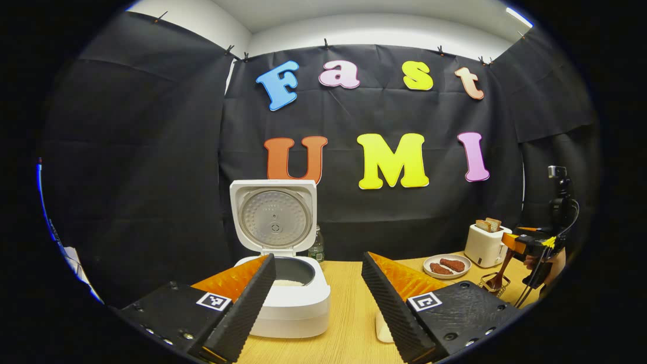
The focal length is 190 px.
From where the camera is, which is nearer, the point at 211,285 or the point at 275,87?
the point at 211,285

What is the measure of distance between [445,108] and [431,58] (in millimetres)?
445

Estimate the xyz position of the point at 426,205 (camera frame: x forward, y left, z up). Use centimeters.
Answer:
(80.4, -50.1, -13.7)

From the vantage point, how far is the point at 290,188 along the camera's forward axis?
0.471m

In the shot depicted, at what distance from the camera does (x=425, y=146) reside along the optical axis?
83.1 centimetres

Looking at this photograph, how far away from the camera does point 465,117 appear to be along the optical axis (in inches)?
30.27

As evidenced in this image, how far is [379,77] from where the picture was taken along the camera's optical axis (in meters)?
0.861

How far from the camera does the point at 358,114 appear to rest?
0.885m

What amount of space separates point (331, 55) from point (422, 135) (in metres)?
0.765

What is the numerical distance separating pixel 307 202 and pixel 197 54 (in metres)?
1.068

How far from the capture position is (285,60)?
90.7cm

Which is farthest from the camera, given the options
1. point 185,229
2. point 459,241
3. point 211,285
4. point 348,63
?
point 348,63

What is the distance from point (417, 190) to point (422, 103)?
0.539m

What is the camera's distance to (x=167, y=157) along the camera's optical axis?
599 millimetres

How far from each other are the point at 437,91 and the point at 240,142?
116.0 centimetres

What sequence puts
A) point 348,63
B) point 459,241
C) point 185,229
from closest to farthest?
point 185,229
point 459,241
point 348,63

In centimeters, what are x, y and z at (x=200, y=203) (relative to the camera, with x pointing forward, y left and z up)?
(75.5, 59.4, -12.5)

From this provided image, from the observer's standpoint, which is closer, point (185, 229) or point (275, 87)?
point (185, 229)

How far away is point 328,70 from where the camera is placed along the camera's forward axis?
889 mm

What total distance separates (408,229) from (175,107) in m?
1.299

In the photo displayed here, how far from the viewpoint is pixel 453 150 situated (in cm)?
78.8

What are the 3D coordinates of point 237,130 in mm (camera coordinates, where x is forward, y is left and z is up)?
(903, 468, 311)

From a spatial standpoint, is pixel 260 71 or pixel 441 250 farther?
pixel 260 71
